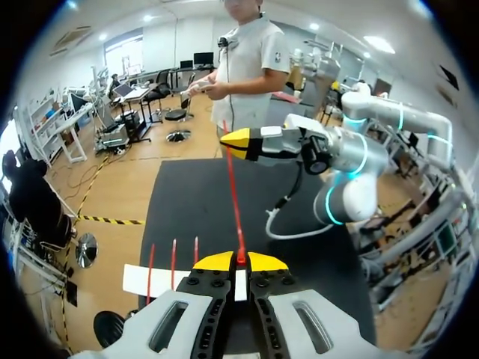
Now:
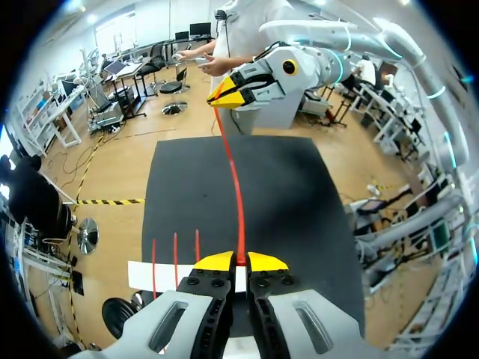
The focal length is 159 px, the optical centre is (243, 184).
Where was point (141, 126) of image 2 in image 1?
[146, 151]
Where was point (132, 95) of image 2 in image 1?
[138, 120]
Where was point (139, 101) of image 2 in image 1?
[145, 126]
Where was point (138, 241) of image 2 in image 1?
[138, 261]
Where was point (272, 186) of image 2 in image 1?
[272, 202]
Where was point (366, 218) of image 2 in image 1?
[369, 236]
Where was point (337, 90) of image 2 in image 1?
[334, 116]
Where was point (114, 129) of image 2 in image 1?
[119, 151]
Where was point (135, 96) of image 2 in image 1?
[140, 121]
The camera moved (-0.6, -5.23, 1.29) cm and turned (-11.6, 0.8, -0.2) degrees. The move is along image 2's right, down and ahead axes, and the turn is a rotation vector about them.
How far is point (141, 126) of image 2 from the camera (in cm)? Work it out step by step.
In image 1: (146, 151)
Lens distortion: too large to triangulate
Estimated depth ≈ 170.2 cm
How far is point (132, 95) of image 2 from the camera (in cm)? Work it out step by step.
In image 1: (138, 120)
Lens distortion: too large to triangulate
Estimated depth ≈ 182.5 cm
